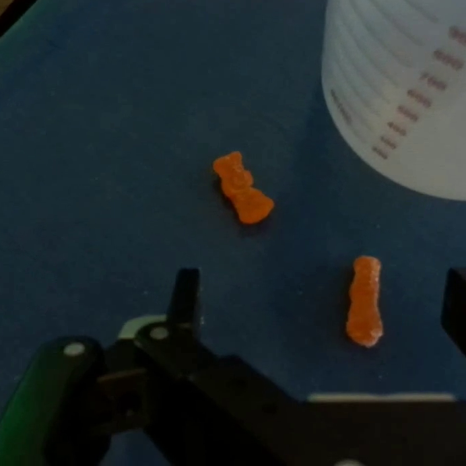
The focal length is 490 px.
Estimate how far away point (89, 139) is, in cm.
19.3
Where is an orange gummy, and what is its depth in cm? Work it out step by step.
Position in the image: (364, 304)
Edges: (364, 256), (364, 346)
Size in the image = 346 − 256 = 90 px
Actual size ≈ 3.2 cm
Distance = focal length × actual size ÷ size in the image = 490 × 3.2 ÷ 90 = 17.4 cm
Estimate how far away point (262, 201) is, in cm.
18.3
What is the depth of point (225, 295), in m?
0.177
